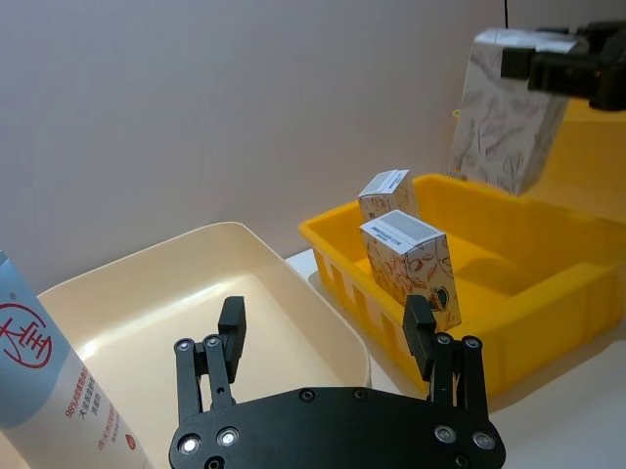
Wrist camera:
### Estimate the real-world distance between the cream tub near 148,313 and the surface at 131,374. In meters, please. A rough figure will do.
0.09 meters

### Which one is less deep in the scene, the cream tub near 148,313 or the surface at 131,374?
the surface at 131,374

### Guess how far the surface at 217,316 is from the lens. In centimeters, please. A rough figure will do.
43 centimeters

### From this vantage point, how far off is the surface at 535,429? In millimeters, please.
229 millimeters

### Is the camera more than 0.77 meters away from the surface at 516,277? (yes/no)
no

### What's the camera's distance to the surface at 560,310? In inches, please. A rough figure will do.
9 inches

